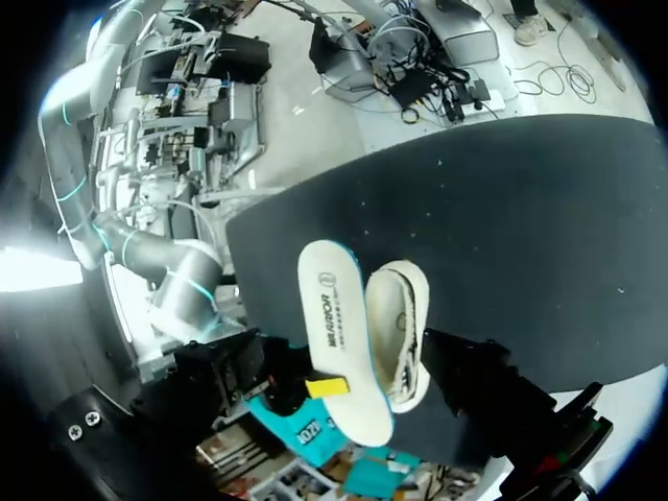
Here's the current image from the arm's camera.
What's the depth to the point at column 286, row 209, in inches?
17.0in.
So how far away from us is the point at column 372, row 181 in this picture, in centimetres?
29.5cm.
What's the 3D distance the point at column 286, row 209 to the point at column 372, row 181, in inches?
8.1in.
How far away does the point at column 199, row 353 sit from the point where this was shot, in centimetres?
6.0cm.
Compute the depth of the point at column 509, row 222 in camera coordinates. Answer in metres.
0.191m.
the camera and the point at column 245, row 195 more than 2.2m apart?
No.
